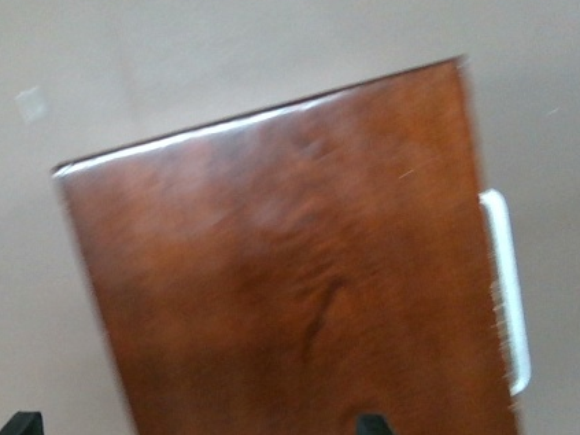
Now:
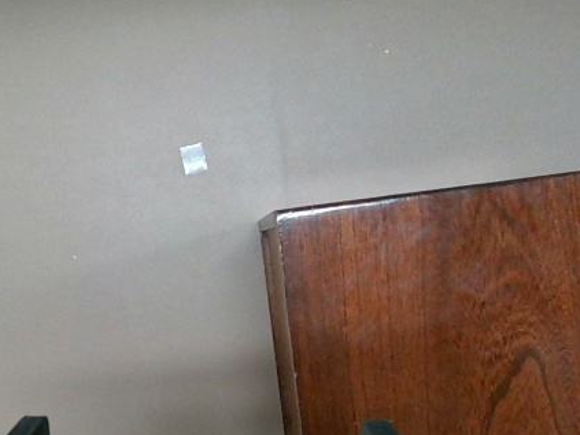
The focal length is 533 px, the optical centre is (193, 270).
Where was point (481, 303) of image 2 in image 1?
[283, 237]
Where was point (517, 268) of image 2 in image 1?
[317, 194]
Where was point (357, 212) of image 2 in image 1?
[138, 156]
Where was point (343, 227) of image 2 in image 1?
[126, 174]
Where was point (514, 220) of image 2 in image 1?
[308, 142]
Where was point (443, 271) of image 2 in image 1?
[239, 207]
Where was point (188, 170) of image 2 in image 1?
[28, 119]
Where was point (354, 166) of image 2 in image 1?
[205, 90]
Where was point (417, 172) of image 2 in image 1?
[272, 87]
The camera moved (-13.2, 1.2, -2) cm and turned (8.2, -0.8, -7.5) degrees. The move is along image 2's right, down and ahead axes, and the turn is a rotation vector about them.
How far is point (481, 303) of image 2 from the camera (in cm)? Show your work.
In image 1: (283, 237)
Lens distortion: small
With the camera's turn undone = (283, 237) rotated by (-8.2, 0.8, 7.5) degrees = (289, 326)
Shift in x = 289 - 481 = -192 px
Pixels from centre = 289 - 193 = 96 px
Depth = (focal length * move right - pixels from centre * move ahead) / shift = (533 * (-13.2) - 96 * (-2)) / (-192) = (-7035.6 - (-192)) / (-192) = -6843.6 / (-192) = 35.6 cm
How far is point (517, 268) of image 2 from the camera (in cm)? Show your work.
In image 1: (317, 194)
Lens distortion: small
With the camera's turn undone = (317, 194) rotated by (-8.2, 0.8, 7.5) degrees = (328, 288)
Shift in x = 328 - 517 = -189 px
Pixels from centre = 328 - 193 = 135 px
Depth = (focal length * move right - pixels from centre * move ahead) / shift = (533 * (-13.2) - 135 * (-2)) / (-189) = (-7035.6 - (-270)) / (-189) = -6765.6 / (-189) = 35.8 cm
